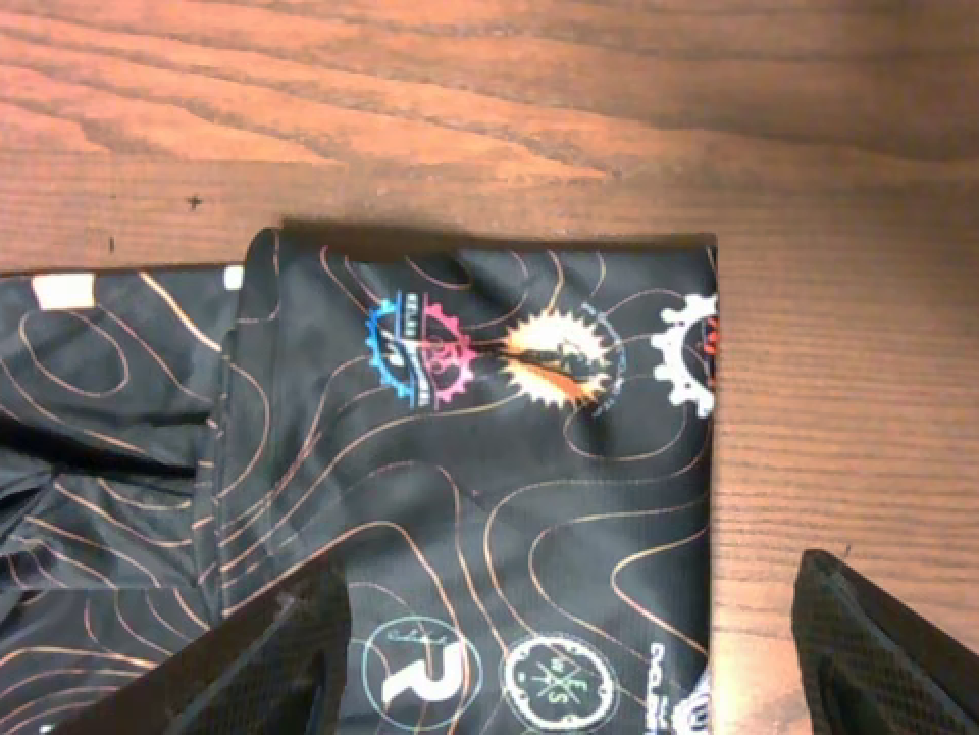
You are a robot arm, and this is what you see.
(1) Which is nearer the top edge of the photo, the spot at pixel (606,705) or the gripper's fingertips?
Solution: The gripper's fingertips.
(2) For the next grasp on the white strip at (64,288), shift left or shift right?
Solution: Left.
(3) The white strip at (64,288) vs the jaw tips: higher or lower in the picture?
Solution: Higher.
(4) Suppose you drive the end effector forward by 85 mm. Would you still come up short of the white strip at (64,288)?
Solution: Yes.
